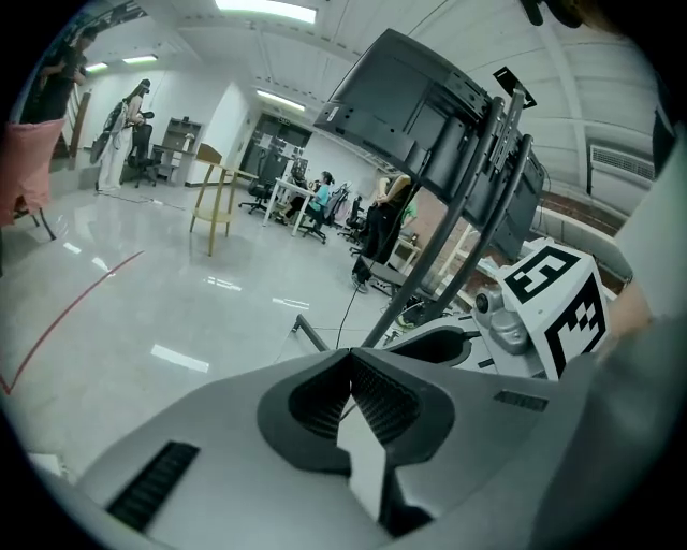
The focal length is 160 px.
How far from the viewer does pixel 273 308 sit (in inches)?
40.60

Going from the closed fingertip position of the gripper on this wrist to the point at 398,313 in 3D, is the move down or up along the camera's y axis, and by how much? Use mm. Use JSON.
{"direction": "down", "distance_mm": 111}

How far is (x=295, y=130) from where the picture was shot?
358.5 cm

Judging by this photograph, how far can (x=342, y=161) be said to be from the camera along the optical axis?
4191 mm

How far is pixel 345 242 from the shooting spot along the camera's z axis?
422.7 centimetres

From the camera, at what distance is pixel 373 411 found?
7.4 cm

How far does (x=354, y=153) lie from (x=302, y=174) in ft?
9.540

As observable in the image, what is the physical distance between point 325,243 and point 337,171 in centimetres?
258.2

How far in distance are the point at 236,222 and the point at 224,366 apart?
6.836 ft

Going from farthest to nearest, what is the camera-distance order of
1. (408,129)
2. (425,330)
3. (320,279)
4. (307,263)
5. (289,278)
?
(307,263), (320,279), (289,278), (408,129), (425,330)

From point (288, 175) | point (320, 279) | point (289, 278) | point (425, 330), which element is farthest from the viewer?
point (288, 175)

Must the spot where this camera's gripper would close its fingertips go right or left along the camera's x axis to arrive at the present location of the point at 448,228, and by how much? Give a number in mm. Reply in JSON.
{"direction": "right", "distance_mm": 334}

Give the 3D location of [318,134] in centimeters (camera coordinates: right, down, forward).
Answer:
(-77.1, -391.0, 382.8)

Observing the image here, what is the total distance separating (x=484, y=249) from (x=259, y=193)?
10.880ft

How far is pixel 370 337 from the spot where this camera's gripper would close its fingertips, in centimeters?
59.4

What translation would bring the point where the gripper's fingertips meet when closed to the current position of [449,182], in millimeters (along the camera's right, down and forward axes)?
(371, -377, 379)

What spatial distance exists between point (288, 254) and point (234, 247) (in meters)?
0.643

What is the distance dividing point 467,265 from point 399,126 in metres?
0.583

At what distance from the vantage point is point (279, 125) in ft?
11.185

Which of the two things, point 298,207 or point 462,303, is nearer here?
point 462,303

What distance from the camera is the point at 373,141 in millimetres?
439

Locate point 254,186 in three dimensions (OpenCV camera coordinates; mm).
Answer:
(-1647, -1543, 2548)

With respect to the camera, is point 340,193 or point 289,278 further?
point 340,193

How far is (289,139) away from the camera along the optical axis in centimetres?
365.3

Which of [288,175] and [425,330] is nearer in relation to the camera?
[425,330]

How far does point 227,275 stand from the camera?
3.469 feet

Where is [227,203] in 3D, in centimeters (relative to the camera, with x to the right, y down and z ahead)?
(-217.6, -124.0, 248.0)
